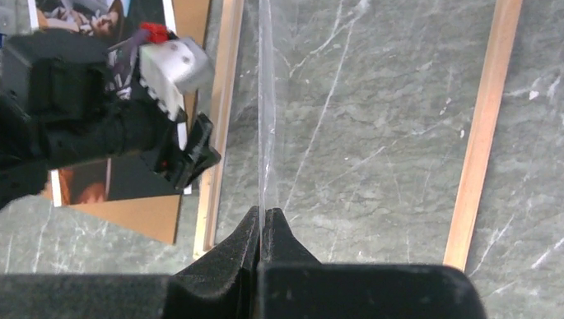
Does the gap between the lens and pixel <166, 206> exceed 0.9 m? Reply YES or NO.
NO
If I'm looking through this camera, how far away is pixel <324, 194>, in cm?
It's 44.7 cm away.
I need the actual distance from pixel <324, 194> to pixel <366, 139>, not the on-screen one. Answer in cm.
Around 8.5 cm.
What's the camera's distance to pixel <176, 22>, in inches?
Looks like 20.4 in.
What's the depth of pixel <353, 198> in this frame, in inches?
17.1 in or so.
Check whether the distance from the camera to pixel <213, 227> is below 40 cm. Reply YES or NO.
NO
